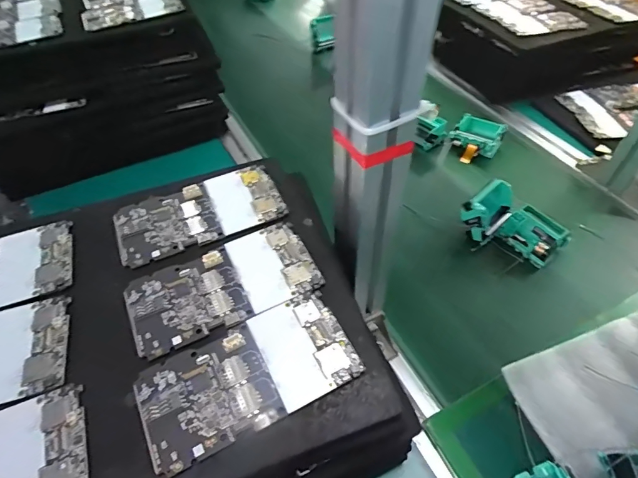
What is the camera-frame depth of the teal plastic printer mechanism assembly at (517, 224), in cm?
53.3
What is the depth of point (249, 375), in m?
0.252
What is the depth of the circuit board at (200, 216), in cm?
33.4
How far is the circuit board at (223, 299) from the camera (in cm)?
29.3
